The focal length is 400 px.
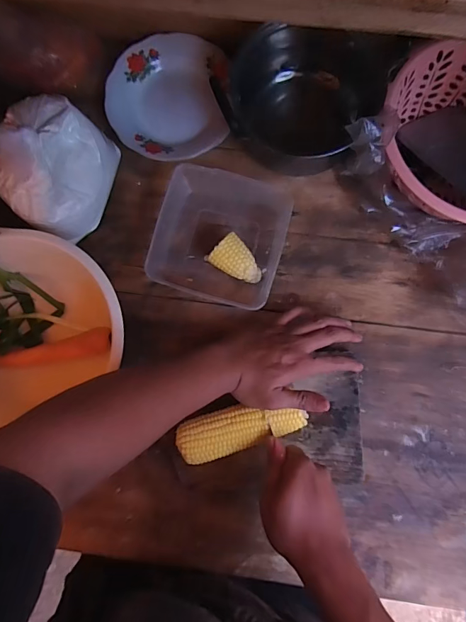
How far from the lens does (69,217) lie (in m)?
0.48

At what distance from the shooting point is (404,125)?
0.54 meters

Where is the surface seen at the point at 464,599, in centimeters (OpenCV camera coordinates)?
(27.5, 34.3, 47.3)

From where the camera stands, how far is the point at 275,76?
53.0 cm

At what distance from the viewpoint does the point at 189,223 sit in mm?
551

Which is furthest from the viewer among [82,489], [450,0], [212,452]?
[212,452]

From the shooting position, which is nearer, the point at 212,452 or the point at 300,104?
the point at 212,452

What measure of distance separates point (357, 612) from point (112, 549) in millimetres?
303

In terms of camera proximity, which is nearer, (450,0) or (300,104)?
(450,0)

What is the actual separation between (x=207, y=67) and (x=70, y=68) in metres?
0.18

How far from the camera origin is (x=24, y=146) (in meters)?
0.39

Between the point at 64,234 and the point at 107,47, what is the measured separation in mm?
266

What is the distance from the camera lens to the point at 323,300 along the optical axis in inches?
20.91

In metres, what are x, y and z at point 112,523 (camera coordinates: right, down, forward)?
(-0.149, 0.263, 0.493)

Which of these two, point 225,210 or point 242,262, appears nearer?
point 242,262

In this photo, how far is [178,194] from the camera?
0.51 m

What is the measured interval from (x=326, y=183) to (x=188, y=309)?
0.830 feet

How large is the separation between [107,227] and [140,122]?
0.483 feet

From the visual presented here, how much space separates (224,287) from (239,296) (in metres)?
0.02

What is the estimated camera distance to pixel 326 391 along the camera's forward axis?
0.50 m

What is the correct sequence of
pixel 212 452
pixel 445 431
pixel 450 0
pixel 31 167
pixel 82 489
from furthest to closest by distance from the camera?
pixel 445 431
pixel 212 452
pixel 31 167
pixel 82 489
pixel 450 0

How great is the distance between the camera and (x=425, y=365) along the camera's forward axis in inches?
20.35

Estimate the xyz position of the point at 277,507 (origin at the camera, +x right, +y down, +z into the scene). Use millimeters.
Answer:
(44, 193, 392)
